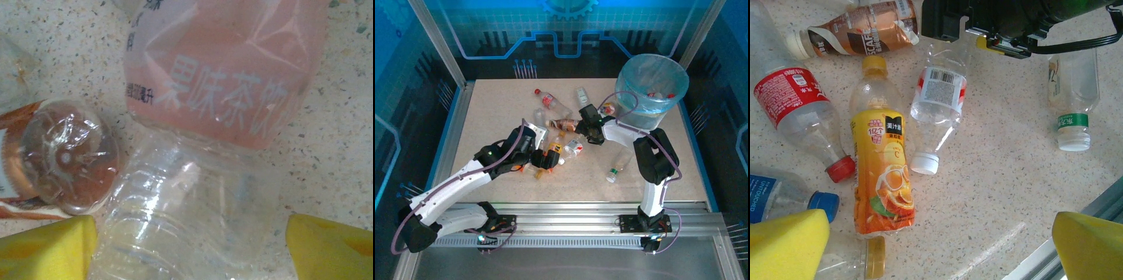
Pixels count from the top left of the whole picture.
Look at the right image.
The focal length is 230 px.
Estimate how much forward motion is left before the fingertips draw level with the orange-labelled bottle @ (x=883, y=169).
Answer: 0.119 metres
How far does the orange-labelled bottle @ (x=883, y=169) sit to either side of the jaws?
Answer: Left 0.056 metres
